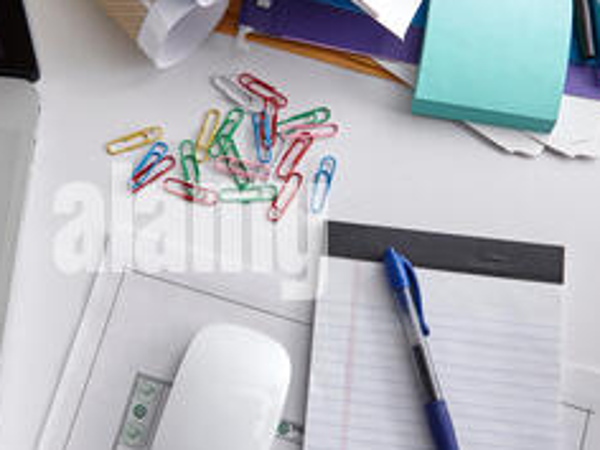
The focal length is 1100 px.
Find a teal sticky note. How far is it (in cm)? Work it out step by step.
Pixel: (494, 57)
Edge pixels: (425, 52), (565, 62)
Span in the image = sqrt((565 - 425)^2 + (62 - 52)^2) = 140 px
True span: about 7.5 cm
Distance from the camera = focal length * true span / span in the image = 1100 * 7.5 / 140 = 58.9 cm
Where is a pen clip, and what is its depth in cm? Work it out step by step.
Pixel: (408, 283)
Edge pixels: (390, 250), (428, 334)
Span in the image = sqrt((428 - 390)^2 + (334 - 250)^2) = 92 px
True span: about 4.8 cm
Distance from the camera = focal length * true span / span in the image = 1100 * 4.8 / 92 = 57.4 cm
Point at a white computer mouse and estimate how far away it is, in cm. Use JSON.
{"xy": [214, 436], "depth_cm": 52.7}
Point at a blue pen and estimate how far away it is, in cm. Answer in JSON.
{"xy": [428, 372], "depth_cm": 55.4}
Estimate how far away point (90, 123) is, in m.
0.604
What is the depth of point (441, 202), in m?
0.594
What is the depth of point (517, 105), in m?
0.587
